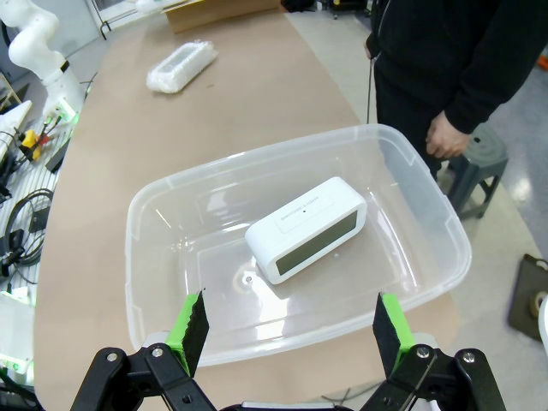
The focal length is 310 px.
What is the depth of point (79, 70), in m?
2.646
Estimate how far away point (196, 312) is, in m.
0.122
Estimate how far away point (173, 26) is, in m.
0.797
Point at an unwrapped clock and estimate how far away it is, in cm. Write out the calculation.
Pixel: (306, 227)
Opposite edges: (256, 260), (361, 197)
Apparent size = √((361 - 256)² + (260 - 197)²) = 122 px
Real size ≈ 13.2 cm
Depth = focal length × real size / apparent size = 310 × 13.2 / 122 = 33.5 cm
